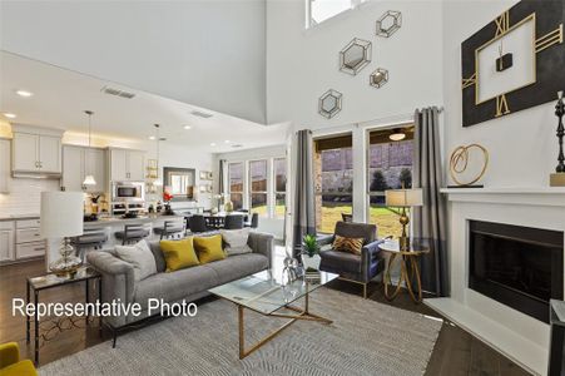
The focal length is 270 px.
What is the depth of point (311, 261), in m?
4.11
